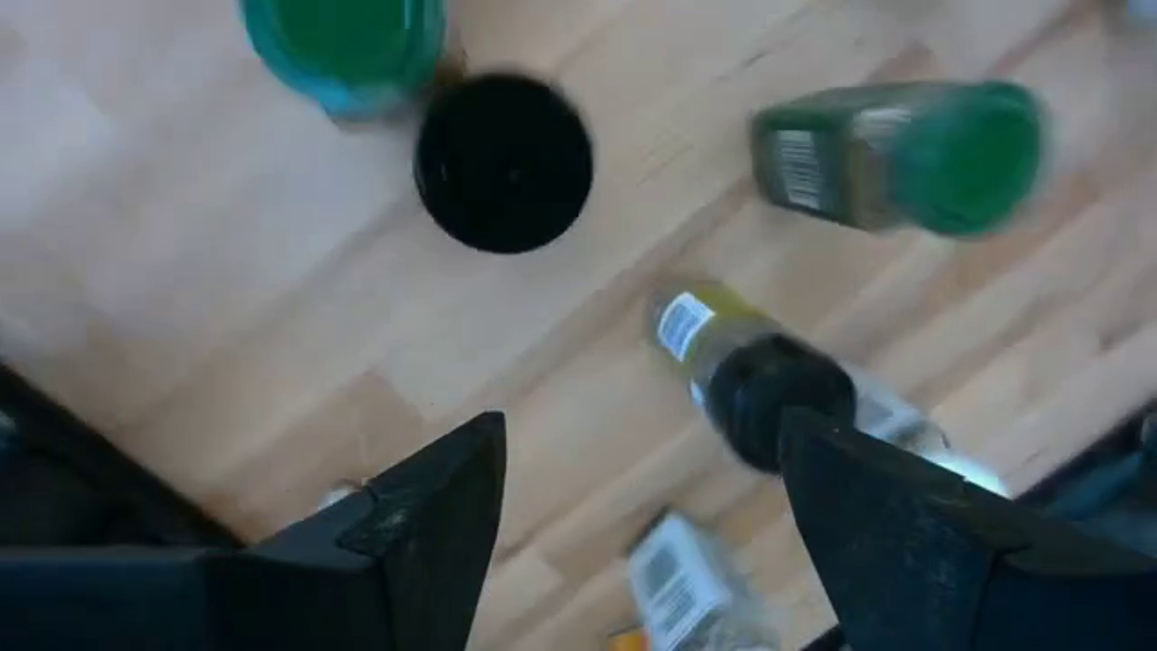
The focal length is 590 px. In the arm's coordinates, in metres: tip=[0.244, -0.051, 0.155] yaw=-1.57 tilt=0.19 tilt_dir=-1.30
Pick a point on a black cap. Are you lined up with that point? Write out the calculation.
Black cap: pixel (503, 161)
Spot straight below the gripper: (540, 267)
Error right in the picture ~ -0.020 m
Error up in the picture ~ 0.048 m
Picture right, in the arm's axes = (cos(yaw), sin(yaw)) = (cos(-1.57), sin(-1.57)) = (0.001, -1.000)
Picture up, in the arm's axes = (-sin(yaw), cos(yaw)) = (1.000, 0.001)
Move = error right * picture right + error up * picture up = -0.020 * (0.001, -1.000) + 0.048 * (1.000, 0.001) = (0.048, 0.020) m
Goal = tip + move = (0.244, -0.051) + (0.048, 0.020) = (0.292, -0.031) m
Length of the move = sqrt(0.048**2 + 0.020**2) = 0.052 m
Lined up (within 0.02 m)? 0.052 >= 0.02, so no
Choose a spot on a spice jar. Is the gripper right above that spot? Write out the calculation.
Spice jar: pixel (886, 156)
Spot straight below the gripper: (540, 267)
Error right in the picture ~ 0.095 m
Error up in the picture ~ 0.049 m
Picture right, in the arm's axes = (cos(yaw), sin(yaw)) = (cos(-1.57), sin(-1.57)) = (0.001, -1.000)
Picture up, in the arm's axes = (-sin(yaw), cos(yaw)) = (1.000, 0.001)
Move = error right * picture right + error up * picture up = 0.095 * (0.001, -1.000) + 0.049 * (1.000, 0.001) = (0.049, -0.095) m
Goal = tip + move = (0.244, -0.051) + (0.049, -0.095) = (0.293, -0.146) m
Length of the move = sqrt(0.049**2 + (-0.095)**2) = 0.107 m
Lined up (within 0.02 m)? 0.107 >= 0.02, so no
